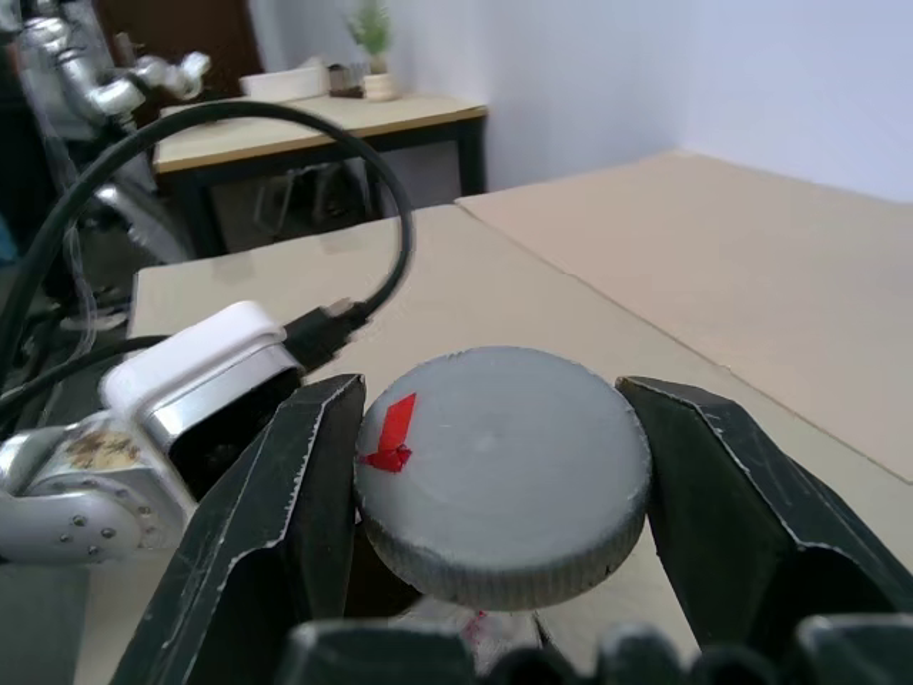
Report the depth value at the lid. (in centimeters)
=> 8.3 centimeters.
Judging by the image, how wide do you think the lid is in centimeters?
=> 4.4 centimeters.
